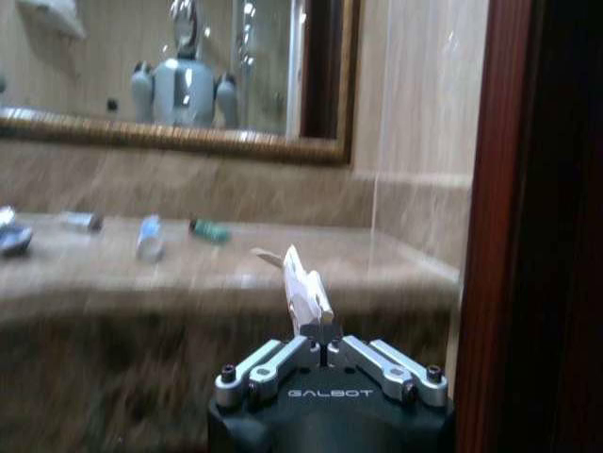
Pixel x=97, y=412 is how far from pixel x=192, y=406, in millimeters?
Just about 130 mm.
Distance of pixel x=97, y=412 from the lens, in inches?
Pixel x=97, y=412 sits about 17.3 in away.
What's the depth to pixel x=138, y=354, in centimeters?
I'd estimate 44.6 cm.
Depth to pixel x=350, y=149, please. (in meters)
The depth is 0.843 m.
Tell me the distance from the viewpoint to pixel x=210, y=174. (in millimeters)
The depth is 770 mm.
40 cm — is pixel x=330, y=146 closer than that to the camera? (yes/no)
no
